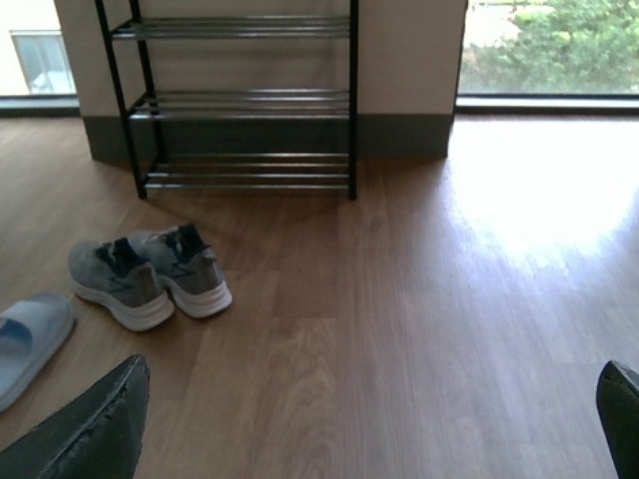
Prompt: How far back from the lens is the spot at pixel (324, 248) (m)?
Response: The spot at pixel (324, 248) sits about 1.092 metres away.

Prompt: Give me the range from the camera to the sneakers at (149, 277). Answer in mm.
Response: The sneakers at (149, 277) sits about 878 millimetres away.

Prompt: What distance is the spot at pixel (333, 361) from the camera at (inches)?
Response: I'd say 32.2 inches.

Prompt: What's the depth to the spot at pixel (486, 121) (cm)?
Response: That's 173.1 centimetres.

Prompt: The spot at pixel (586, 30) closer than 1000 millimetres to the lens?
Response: no

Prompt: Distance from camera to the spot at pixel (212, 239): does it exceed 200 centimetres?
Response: no

